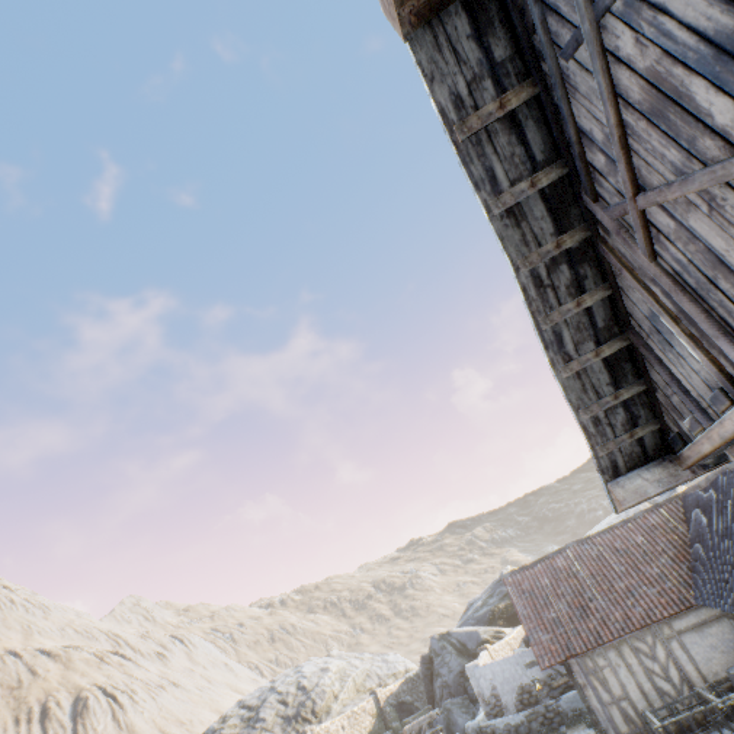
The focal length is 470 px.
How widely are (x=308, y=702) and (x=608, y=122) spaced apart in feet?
136

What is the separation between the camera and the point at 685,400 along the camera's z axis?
3457 mm

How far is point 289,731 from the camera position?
31.8 m

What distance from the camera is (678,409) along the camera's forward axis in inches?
147

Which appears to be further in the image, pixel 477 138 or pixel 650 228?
pixel 477 138

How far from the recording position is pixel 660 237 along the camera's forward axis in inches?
110

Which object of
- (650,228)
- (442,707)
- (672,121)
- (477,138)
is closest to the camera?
(672,121)

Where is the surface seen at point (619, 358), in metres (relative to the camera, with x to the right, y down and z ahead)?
(2.09, -0.07, 3.90)

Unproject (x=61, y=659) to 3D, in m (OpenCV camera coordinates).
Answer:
(-41.54, 39.75, 61.64)

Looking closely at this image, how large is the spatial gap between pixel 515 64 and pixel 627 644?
59.1 ft

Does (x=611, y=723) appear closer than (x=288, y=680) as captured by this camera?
Yes

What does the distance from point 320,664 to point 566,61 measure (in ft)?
156

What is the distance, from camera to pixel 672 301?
3.02 meters

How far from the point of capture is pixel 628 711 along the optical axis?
1456cm

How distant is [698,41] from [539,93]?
136 centimetres

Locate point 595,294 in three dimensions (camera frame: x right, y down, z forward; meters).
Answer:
(1.76, -0.56, 3.65)

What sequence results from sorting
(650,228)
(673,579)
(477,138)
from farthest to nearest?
(673,579) > (477,138) > (650,228)

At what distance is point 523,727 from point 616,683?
7650 mm

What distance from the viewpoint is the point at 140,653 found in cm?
7794

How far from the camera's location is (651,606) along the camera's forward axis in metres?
15.5

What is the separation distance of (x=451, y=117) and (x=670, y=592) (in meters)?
18.2

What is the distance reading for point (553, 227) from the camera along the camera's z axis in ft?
11.4
